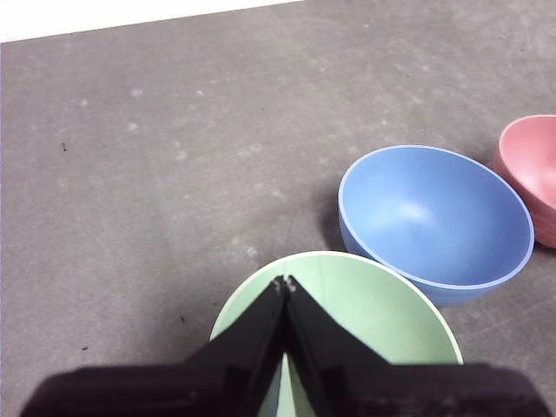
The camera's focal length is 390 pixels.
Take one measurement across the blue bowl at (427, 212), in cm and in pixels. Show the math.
Physical size ≈ 14.7 cm
Opposite edges: (349, 168), (518, 270)
Apparent size = √((518 − 349)² + (270 − 168)²) = 197 px
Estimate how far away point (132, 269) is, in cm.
35.3
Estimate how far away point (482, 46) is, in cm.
66.3
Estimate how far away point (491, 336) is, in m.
0.323
